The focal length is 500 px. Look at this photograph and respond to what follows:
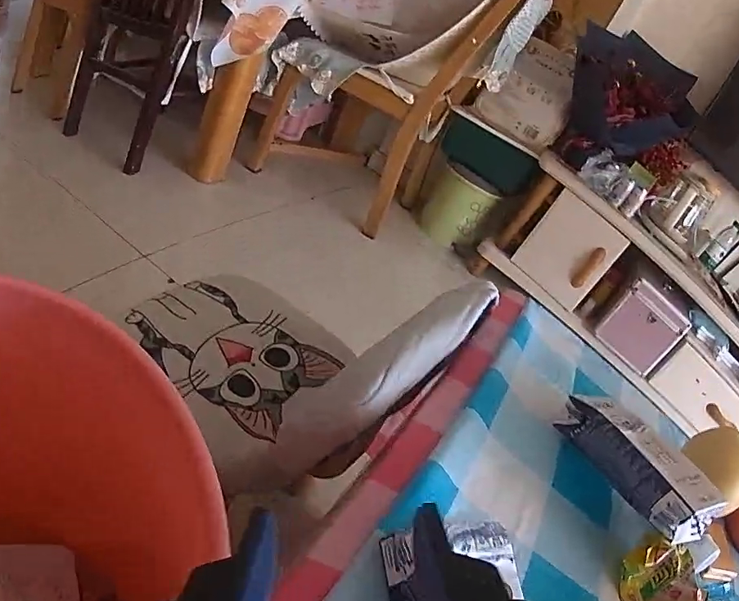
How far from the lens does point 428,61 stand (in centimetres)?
117.4

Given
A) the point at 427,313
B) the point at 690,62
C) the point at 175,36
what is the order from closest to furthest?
the point at 427,313 < the point at 175,36 < the point at 690,62

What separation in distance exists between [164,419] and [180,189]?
1.209 metres

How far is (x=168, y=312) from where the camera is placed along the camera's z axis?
1.708 feet

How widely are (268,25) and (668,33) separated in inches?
47.64

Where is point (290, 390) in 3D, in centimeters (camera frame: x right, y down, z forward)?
(-8.0, 9.0, 50.1)

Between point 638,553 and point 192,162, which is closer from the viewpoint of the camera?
point 638,553

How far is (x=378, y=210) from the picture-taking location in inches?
54.91

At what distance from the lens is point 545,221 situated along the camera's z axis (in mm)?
1372

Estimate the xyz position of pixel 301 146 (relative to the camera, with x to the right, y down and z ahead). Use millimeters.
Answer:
(-227, -542, 1680)

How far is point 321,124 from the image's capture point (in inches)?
72.87

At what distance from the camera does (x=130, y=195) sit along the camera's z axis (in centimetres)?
113.3

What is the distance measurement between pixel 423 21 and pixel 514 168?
0.509m

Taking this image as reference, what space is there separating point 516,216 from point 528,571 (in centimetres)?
133.9

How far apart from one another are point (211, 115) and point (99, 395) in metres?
1.195

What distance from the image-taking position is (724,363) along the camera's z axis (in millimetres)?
1230

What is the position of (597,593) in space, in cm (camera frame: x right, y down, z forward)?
(13.5, 16.1, 23.1)

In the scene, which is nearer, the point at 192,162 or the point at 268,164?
the point at 192,162

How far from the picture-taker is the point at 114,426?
166 millimetres

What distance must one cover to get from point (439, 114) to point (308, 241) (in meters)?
0.571

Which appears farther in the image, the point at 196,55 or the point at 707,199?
the point at 707,199

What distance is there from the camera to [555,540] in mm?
250

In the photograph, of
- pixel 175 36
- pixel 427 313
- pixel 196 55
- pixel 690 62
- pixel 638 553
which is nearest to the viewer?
pixel 638 553
